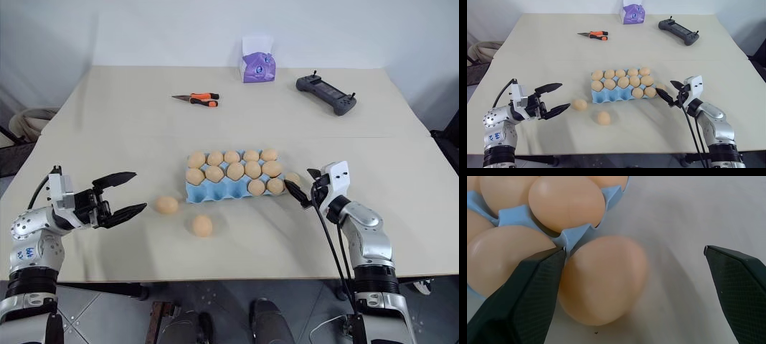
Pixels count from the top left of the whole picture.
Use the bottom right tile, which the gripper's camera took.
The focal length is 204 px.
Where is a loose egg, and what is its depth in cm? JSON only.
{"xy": [602, 277], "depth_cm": 9.1}
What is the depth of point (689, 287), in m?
0.121
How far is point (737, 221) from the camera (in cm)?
16.4
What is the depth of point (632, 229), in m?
0.164
